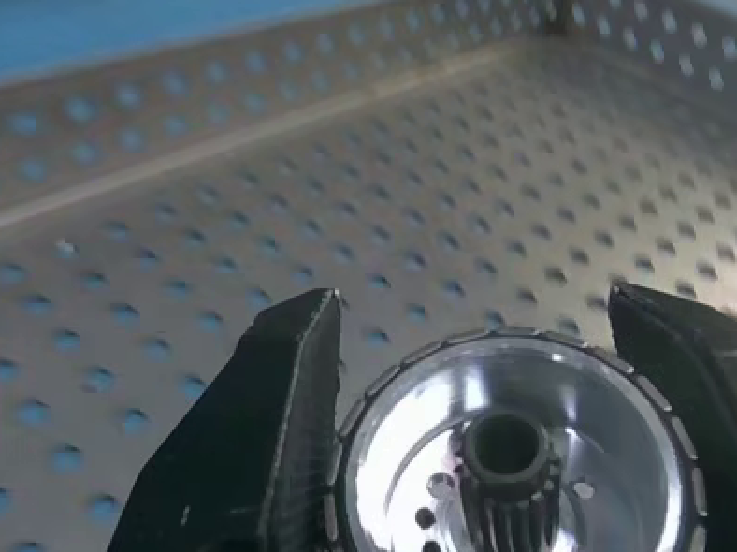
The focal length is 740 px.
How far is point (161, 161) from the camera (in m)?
0.231
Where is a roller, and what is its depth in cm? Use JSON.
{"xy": [507, 515], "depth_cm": 7.5}
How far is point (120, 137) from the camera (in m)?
0.218
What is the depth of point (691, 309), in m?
0.088
